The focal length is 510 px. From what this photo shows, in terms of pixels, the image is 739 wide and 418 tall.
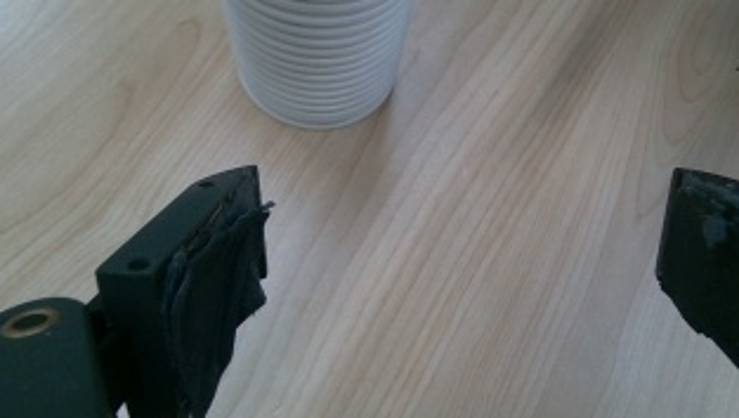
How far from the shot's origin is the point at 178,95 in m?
0.227

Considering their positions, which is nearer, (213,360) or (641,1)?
(213,360)

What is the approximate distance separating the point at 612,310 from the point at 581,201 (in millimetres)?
49

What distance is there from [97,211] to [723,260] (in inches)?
8.15

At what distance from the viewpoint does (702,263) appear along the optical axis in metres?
0.082

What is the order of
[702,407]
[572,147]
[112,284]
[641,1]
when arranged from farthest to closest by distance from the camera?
[641,1] > [572,147] > [702,407] > [112,284]

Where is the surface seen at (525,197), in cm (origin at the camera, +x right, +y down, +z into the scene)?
(6.9, -0.5, 22.3)

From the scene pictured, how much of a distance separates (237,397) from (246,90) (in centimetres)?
12.6

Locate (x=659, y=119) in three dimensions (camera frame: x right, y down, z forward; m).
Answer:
(0.145, -0.045, 0.243)

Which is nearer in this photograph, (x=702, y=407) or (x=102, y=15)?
(x=702, y=407)

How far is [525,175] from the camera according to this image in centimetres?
22.6

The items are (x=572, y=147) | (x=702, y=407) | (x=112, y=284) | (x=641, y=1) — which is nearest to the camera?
(x=112, y=284)

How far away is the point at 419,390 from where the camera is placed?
19.3 cm

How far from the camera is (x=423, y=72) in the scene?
9.48 inches

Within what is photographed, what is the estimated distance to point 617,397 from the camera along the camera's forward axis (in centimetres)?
19.7

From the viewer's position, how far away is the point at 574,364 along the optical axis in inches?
7.89

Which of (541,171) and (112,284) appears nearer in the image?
(112,284)

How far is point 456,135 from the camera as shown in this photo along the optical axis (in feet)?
0.756

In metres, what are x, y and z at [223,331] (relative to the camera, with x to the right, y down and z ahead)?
(-0.023, 0.020, 0.085)

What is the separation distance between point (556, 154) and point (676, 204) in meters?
0.151

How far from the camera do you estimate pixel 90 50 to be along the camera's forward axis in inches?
9.07

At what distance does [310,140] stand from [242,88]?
0.128 ft

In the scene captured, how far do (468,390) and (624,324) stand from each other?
7.3 centimetres
